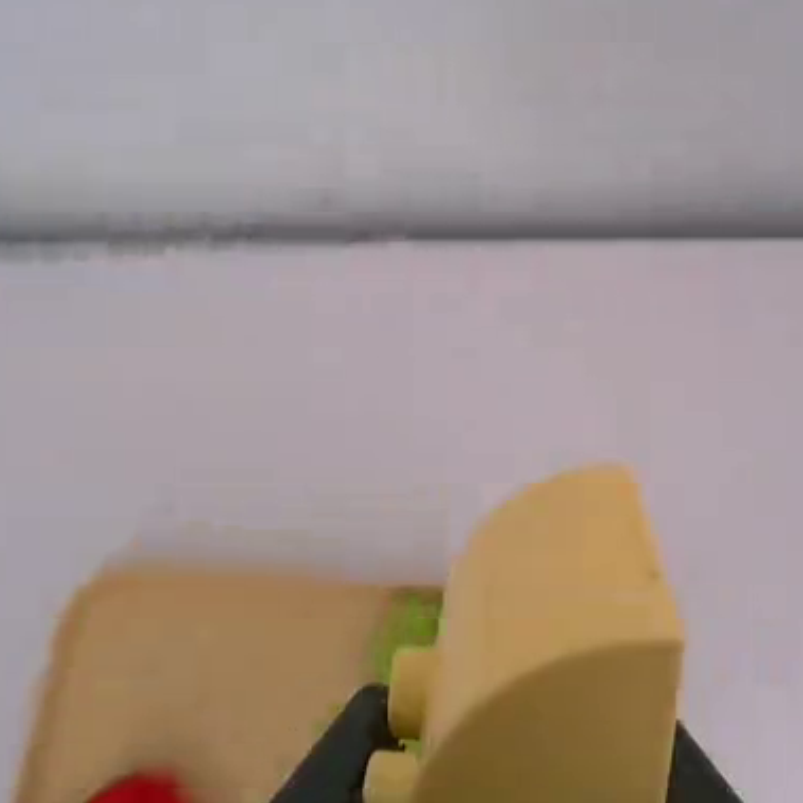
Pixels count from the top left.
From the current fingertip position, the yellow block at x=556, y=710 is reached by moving 0.004 metres right, 0.027 metres up and 0.025 metres back.
